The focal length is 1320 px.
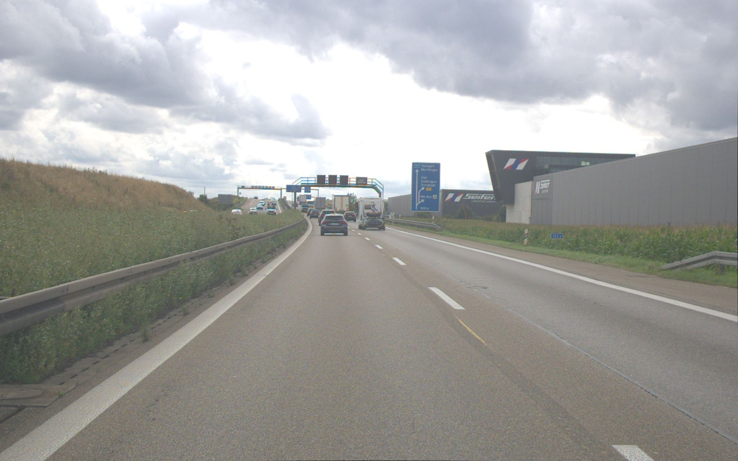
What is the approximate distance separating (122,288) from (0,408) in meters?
5.76

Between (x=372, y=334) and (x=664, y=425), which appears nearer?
(x=664, y=425)

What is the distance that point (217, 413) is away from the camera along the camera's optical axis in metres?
9.90

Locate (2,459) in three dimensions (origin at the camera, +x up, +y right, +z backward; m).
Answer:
(-1.40, -2.21, -7.98)

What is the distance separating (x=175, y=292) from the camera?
62.8 ft

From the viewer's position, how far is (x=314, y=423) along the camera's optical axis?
9.52m

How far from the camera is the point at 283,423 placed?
959 cm

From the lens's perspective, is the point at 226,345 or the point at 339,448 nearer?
the point at 339,448

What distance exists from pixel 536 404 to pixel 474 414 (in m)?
0.85

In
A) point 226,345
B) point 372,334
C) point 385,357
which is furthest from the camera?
point 372,334

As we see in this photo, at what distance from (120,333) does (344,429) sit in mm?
6100

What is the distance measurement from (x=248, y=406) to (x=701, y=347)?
269 inches

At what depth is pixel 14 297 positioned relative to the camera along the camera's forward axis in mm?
11831

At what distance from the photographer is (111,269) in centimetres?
1516

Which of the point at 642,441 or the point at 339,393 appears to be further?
the point at 339,393

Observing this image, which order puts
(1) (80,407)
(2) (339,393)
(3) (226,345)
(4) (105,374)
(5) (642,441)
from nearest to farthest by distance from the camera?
1. (5) (642,441)
2. (1) (80,407)
3. (2) (339,393)
4. (4) (105,374)
5. (3) (226,345)

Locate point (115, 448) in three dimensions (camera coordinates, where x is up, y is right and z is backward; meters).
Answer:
(-1.42, -1.62, -8.47)

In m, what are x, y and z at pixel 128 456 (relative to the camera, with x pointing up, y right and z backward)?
(-1.42, -1.47, -8.14)

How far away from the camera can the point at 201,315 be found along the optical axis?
18.9 m

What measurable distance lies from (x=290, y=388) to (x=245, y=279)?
16316 millimetres

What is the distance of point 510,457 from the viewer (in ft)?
27.3

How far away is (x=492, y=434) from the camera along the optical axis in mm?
9109

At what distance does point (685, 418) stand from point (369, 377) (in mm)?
3236
